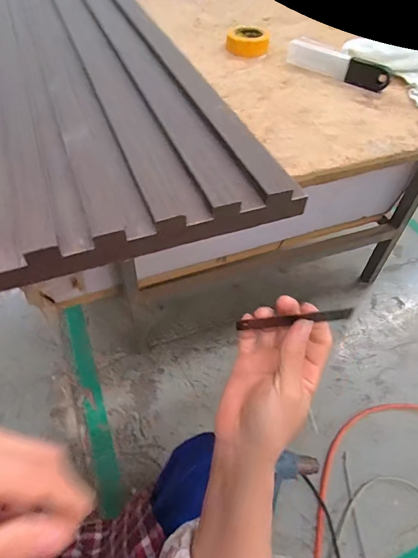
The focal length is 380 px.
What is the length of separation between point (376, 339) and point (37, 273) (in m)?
1.085

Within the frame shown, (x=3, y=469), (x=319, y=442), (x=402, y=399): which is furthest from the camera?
(x=402, y=399)

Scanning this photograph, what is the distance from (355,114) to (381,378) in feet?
2.809

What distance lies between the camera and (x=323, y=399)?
0.988m

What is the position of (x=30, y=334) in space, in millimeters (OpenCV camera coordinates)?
(-501, 157, 1079)

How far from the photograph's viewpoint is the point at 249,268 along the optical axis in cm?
101.6

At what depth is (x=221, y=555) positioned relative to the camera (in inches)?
11.33

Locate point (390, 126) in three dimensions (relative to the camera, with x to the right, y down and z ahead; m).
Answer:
(0.179, -0.151, 0.379)

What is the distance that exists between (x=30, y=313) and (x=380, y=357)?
1.014 m

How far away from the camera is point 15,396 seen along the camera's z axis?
966 mm

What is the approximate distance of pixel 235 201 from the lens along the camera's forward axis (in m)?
0.255

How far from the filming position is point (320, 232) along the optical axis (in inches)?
40.32

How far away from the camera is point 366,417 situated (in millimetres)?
959

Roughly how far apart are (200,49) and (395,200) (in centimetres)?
74.5

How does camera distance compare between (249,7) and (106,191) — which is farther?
(249,7)

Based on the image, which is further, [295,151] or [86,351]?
[86,351]

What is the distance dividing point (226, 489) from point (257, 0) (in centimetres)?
69.2

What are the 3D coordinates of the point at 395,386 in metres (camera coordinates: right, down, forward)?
(0.504, 0.290, 1.037)

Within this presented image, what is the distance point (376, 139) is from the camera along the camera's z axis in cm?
36.3

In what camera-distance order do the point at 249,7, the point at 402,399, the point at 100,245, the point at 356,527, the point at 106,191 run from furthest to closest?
the point at 402,399, the point at 356,527, the point at 249,7, the point at 106,191, the point at 100,245

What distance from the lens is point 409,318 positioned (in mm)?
1167

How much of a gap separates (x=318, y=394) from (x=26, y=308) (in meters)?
0.859

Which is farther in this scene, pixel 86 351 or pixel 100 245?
pixel 86 351
